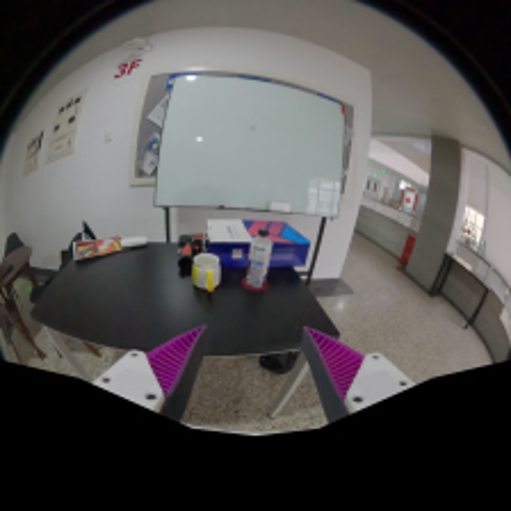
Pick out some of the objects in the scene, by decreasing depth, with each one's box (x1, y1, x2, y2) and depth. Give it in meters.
- red fire extinguisher box: [402, 235, 415, 265], 3.121 m
- whiteboard: [155, 75, 344, 217], 1.030 m
- black and red object: [178, 235, 210, 276], 0.767 m
- blue cardboard box: [208, 219, 310, 267], 0.767 m
- white paper roll: [121, 237, 146, 249], 0.760 m
- clear plastic bottle: [246, 230, 274, 287], 0.580 m
- white and yellow mug: [192, 253, 221, 292], 0.563 m

